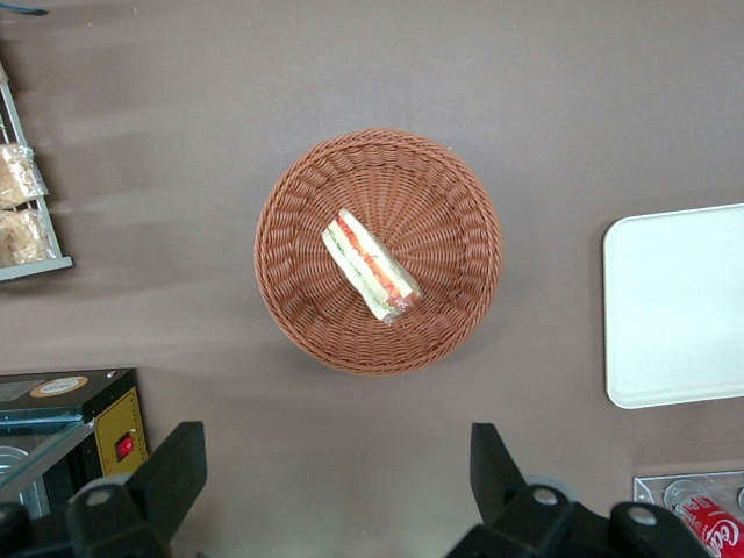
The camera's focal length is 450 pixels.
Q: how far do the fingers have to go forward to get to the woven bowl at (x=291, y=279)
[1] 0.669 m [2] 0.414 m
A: 2
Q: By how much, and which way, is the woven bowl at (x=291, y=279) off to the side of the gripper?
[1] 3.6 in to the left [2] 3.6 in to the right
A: 1
